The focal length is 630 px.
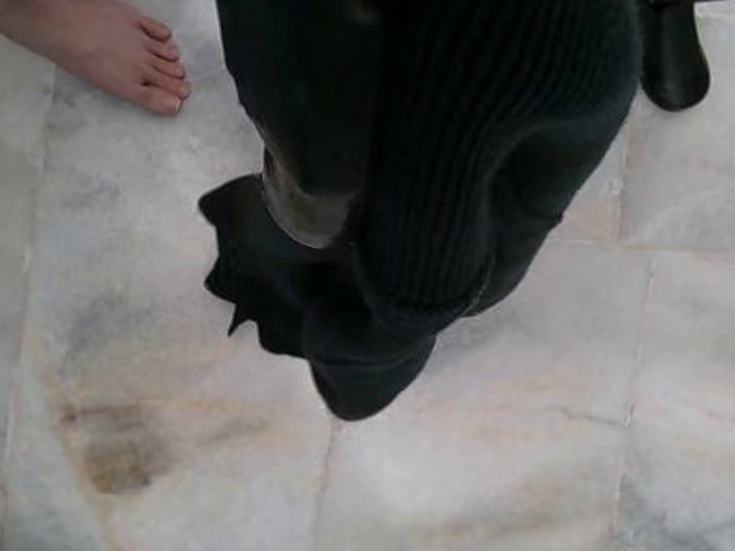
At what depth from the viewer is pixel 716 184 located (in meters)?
0.65

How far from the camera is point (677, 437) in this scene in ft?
2.22

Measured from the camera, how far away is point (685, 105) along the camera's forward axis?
630 millimetres

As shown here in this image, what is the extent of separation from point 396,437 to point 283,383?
0.13 meters

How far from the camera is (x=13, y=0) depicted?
51.6 cm

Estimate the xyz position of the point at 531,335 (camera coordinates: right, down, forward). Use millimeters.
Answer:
(173, 63, 662)

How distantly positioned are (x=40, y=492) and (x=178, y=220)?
0.31m

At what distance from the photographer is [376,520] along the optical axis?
65.4 cm

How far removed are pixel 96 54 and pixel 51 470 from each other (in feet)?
1.35

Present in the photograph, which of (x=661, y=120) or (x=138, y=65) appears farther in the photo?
(x=661, y=120)

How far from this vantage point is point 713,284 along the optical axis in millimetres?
675

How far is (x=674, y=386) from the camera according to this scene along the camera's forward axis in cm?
67.3

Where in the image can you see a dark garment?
(479,126)

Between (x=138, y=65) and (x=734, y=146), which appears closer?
(x=138, y=65)

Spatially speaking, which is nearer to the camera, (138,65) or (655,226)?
(138,65)

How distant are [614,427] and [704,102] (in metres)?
0.35

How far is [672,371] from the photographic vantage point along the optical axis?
67.3 cm

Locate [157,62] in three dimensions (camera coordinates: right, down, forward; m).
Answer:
(-0.192, -0.196, 0.565)
